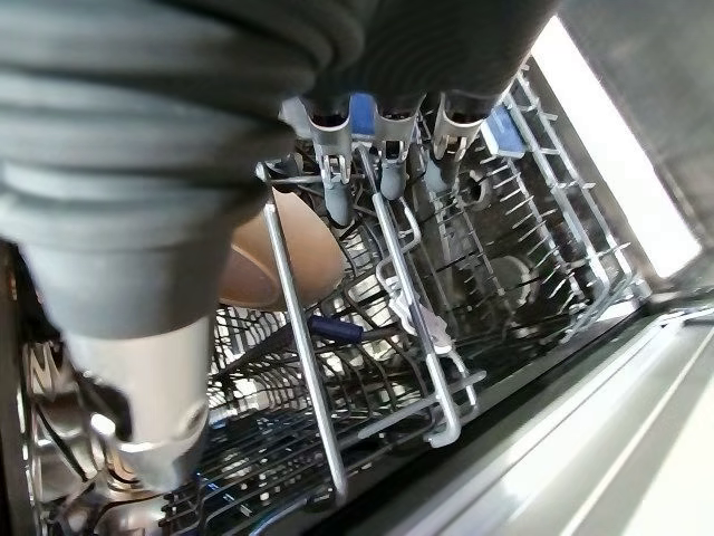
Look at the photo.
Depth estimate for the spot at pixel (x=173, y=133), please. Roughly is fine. That's 0.05 metres.
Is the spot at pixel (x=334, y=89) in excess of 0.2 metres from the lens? no
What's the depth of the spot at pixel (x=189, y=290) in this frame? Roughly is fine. 0.07 metres from the camera.
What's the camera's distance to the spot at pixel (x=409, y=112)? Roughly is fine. 0.13 metres or so.
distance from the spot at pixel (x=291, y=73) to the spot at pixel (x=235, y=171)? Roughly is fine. Roughly 0.02 metres in a straight line.
